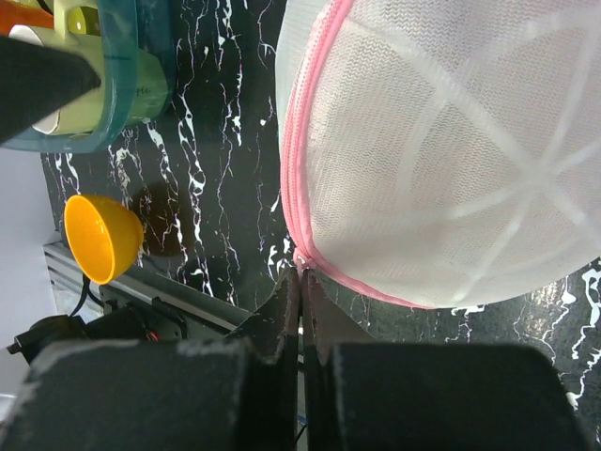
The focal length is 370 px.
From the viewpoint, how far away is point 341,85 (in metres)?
0.112

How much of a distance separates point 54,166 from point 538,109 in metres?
0.659

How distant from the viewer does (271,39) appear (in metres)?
0.293

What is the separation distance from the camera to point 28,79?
139 mm

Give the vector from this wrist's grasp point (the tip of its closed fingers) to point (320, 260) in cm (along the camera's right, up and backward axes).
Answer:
(0.8, 0.7, 0.8)

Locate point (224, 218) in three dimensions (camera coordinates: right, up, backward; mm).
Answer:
(-81, 11, -378)

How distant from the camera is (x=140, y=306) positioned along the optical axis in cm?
50.4

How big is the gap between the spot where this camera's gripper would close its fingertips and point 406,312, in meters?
0.166

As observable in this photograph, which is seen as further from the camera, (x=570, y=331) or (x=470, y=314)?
(x=470, y=314)

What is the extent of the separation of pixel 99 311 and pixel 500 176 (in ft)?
2.065

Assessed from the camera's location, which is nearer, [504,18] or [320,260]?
[504,18]

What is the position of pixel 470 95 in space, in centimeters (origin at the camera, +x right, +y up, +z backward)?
(5.1, 4.1, -11.1)

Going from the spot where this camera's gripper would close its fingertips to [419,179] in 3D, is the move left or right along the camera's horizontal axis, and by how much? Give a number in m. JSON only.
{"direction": "right", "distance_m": 0.041}

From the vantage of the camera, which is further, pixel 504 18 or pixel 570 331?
pixel 570 331

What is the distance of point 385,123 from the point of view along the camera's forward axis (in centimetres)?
11.7

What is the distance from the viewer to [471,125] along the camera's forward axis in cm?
11.6

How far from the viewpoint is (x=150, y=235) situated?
1.529 ft

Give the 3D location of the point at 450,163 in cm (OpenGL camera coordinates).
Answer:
(4.9, 2.2, -12.4)

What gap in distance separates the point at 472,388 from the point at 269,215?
0.316 m

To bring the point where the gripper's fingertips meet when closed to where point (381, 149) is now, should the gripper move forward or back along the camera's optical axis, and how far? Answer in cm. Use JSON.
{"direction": "back", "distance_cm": 2.8}

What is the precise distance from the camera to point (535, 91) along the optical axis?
4.42 inches

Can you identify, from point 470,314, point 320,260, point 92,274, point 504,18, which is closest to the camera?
point 504,18

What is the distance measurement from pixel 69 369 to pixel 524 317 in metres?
0.267

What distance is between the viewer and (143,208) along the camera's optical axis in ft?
1.509

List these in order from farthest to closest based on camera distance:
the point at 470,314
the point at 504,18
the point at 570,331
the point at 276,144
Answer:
the point at 276,144 > the point at 470,314 > the point at 570,331 > the point at 504,18

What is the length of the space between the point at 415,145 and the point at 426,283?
2.36 inches

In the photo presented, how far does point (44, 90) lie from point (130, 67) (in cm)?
16.9
